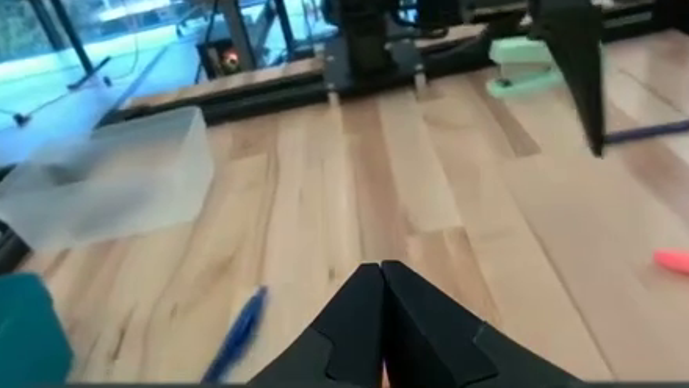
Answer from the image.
Operator: Which sits closer to the camera, pixel column 147, row 0 or pixel column 450, row 168, in this frame?
Robot: pixel column 450, row 168
Operator: I want the one farther from the camera, pixel column 569, row 13 or pixel column 198, row 177.
Robot: pixel column 198, row 177
Operator: Camera distance of pixel column 99, row 61 (inches)?
Robot: 157 inches
Operator: Checking: how far is pixel column 224, row 43 from my camera right now (inches)?
Robot: 95 inches
Operator: I'd like the distance from the camera to pixel column 600, row 107. Measure in inches.
Robot: 10 inches
Operator: how far apart pixel column 569, row 13 and pixel column 99, row 61
Measure in inches.
Robot: 172 inches
Operator: What's the 3D distance pixel column 450, row 168 to pixel column 224, row 43 (inches)?
Robot: 86 inches
